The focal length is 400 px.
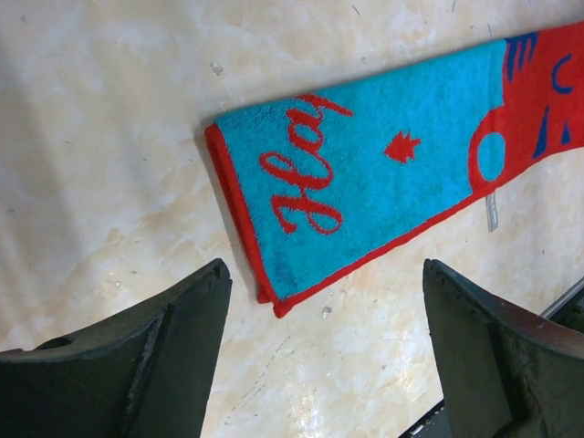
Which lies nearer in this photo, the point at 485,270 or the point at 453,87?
the point at 453,87

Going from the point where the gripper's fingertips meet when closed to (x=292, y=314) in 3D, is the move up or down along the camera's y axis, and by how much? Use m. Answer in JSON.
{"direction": "down", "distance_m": 0.046}

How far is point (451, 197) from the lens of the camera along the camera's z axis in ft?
1.06

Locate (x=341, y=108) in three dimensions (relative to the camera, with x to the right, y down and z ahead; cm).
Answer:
(3.2, -7.1, 25.2)

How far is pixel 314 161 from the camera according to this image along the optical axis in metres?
0.25

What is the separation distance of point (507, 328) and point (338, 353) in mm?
232

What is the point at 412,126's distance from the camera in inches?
11.27

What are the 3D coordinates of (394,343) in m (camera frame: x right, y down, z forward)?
(0.088, 0.107, 0.330)

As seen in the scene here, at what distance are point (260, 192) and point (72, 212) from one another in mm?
94

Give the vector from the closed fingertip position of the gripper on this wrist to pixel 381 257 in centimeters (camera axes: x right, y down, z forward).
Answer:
(5.8, 1.1, 15.6)

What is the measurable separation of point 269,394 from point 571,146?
40.5 centimetres

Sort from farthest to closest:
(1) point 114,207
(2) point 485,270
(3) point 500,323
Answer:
(2) point 485,270 > (1) point 114,207 > (3) point 500,323

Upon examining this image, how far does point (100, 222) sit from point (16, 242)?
0.03 metres

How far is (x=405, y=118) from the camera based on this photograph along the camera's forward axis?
281 millimetres

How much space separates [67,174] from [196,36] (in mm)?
93

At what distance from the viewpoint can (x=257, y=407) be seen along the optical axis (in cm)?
26.8

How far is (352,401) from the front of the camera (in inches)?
12.43

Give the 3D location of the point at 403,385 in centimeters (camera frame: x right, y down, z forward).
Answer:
(10.1, 15.1, 34.8)

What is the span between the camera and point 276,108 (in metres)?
0.23

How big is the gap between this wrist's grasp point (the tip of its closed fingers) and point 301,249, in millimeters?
105

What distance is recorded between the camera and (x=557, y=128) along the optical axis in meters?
0.39

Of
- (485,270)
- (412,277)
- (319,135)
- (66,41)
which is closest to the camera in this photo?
(66,41)

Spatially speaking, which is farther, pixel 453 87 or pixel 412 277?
pixel 412 277

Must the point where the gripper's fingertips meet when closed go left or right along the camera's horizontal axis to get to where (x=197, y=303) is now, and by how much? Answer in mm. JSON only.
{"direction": "left", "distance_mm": 39}

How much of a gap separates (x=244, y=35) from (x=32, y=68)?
101 mm

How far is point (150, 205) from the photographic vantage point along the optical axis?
8.28 inches

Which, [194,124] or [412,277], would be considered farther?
[412,277]
